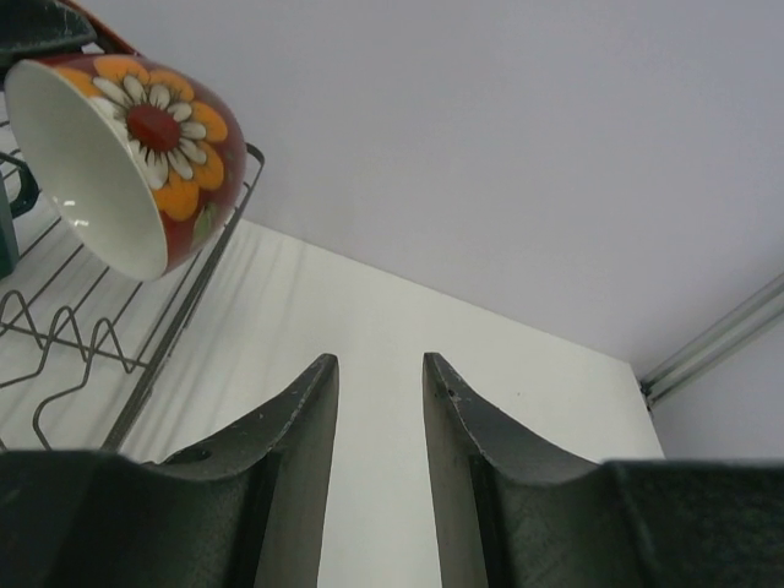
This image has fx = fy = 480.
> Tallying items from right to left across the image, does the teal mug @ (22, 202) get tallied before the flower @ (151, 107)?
no
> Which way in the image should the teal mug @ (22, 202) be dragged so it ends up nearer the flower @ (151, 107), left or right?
right
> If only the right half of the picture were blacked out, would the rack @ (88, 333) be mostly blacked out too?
no
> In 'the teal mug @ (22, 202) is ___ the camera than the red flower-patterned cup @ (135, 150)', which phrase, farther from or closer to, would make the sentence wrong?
closer to
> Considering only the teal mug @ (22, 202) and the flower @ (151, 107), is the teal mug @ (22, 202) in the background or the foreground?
the background
